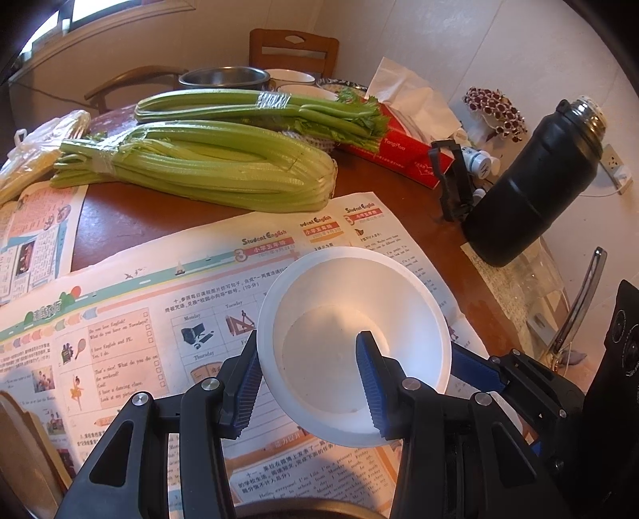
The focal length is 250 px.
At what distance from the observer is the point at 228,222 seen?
221mm

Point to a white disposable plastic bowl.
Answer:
[352,339]

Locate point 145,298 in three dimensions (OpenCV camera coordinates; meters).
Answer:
(-0.134, 0.020, 0.161)

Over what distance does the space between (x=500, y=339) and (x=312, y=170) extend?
0.949ft

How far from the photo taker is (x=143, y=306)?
0.516 ft

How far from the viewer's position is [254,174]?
7.93 inches

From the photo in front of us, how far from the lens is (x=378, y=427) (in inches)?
2.88

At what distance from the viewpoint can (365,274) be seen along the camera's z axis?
152 millimetres

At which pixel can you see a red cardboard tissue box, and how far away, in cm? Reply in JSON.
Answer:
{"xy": [403, 150], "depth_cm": 30.4}

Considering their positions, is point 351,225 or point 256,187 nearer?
point 256,187

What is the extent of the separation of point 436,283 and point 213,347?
0.744ft

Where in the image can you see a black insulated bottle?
[531,188]

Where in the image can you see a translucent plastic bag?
(44, 148)

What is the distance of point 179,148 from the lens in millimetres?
194

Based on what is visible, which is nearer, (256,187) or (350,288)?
(350,288)

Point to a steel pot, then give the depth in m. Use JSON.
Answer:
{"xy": [224, 78], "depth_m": 0.327}

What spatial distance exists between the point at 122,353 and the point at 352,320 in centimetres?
17.3

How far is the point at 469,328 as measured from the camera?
22.8 centimetres

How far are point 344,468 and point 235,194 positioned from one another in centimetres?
24.8

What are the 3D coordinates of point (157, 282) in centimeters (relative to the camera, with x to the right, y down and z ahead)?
(-12.9, 0.7, 17.1)

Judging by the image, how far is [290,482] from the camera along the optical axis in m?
0.121

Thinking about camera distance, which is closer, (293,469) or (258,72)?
(293,469)

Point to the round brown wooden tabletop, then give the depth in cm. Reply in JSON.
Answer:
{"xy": [132, 216], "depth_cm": 19.7}
